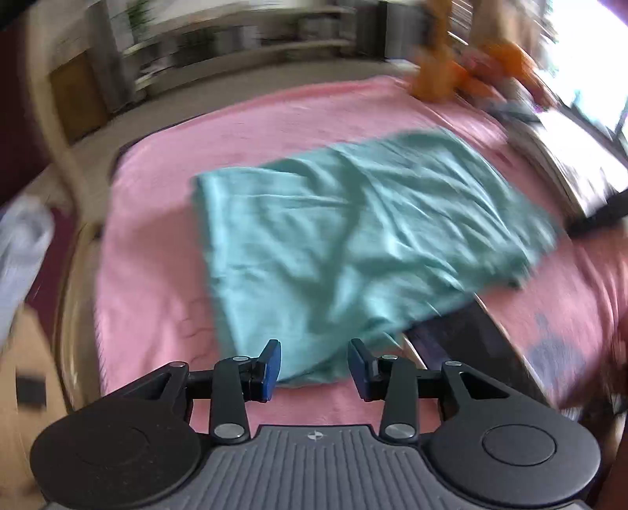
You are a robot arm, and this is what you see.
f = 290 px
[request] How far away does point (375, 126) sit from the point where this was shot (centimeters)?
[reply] 41 cm.
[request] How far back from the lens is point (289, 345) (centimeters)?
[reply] 21 cm.
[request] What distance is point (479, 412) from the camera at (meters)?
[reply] 0.06 m.
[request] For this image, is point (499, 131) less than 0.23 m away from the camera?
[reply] No.
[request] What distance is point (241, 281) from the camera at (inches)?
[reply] 9 in.
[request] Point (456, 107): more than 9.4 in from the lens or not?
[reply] Yes.
